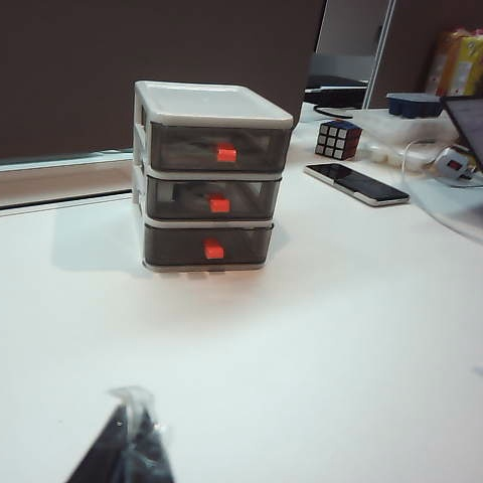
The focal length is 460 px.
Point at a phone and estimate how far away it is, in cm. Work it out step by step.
Location: (355, 182)
Edges: (310, 164), (398, 203)
Size in the image = √((398 − 310)² + (203 − 164)²) = 96 px
Actual size ≈ 16.5 cm
Distance from the camera = focal length × actual size / size in the image = 460 × 16.5 / 96 = 79.1 cm
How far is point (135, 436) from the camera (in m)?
0.289
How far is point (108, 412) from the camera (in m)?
0.306
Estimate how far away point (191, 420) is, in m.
0.305
